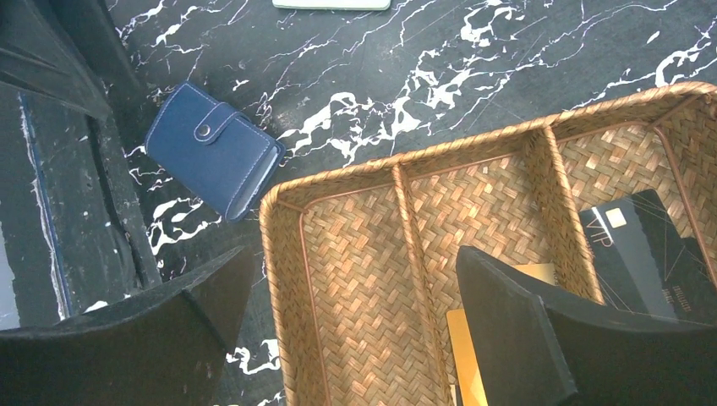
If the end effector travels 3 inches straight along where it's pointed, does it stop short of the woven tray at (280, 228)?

no

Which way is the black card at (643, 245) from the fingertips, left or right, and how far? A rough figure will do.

7 inches to the right

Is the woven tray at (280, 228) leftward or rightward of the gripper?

left

